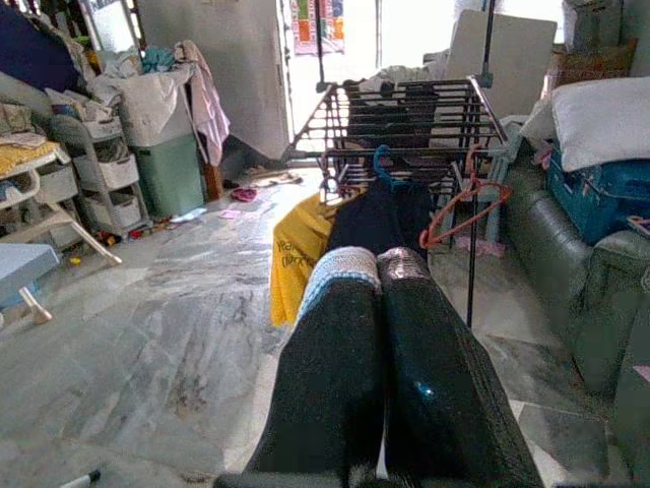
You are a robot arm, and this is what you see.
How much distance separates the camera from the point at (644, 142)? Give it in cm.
111.4 centimeters from the camera.
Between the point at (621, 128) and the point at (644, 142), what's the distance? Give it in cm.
Approximately 7.0 centimeters.
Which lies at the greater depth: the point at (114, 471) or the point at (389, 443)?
Looks like the point at (114, 471).
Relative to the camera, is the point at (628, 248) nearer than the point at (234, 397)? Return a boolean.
true
